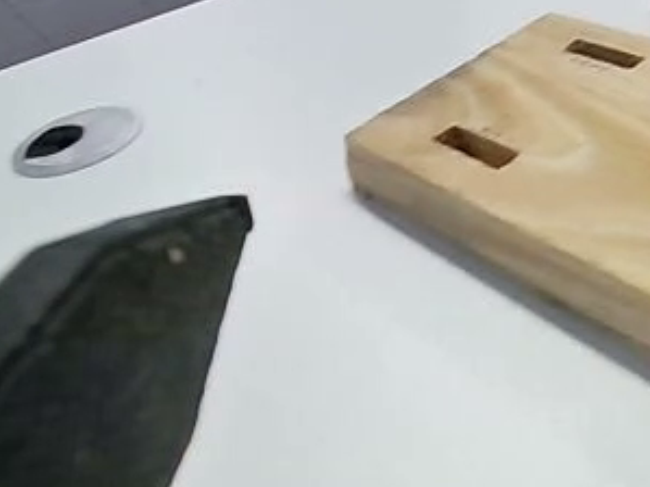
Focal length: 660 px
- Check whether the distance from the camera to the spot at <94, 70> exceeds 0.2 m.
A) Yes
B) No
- A)
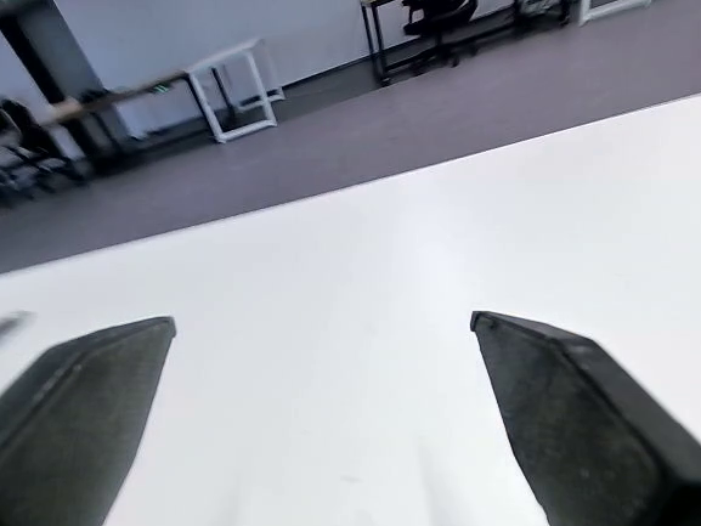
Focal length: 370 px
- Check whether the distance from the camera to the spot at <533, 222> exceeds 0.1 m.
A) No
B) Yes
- B)
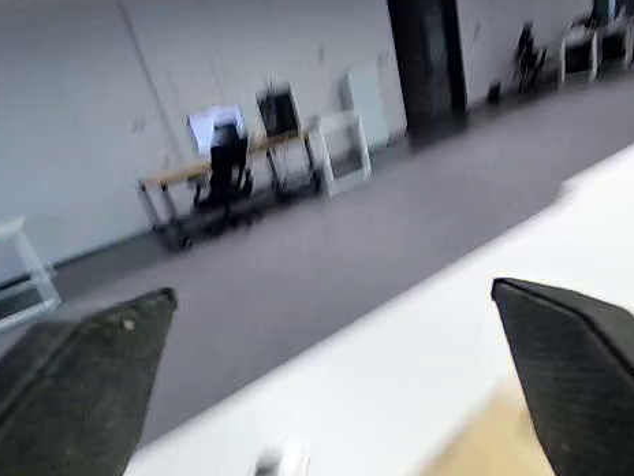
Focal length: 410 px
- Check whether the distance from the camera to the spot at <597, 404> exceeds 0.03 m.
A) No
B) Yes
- B)
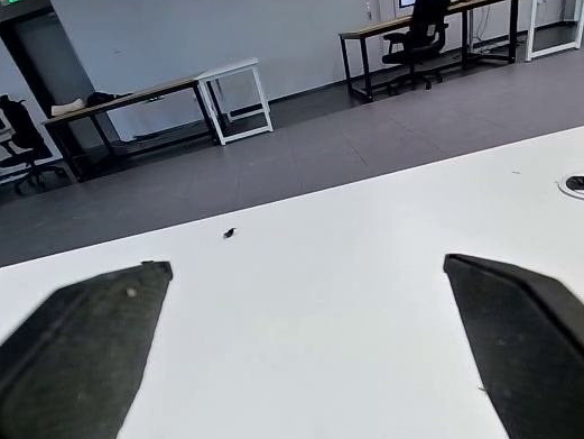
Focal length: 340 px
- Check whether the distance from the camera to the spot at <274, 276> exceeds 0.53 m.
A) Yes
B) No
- B)
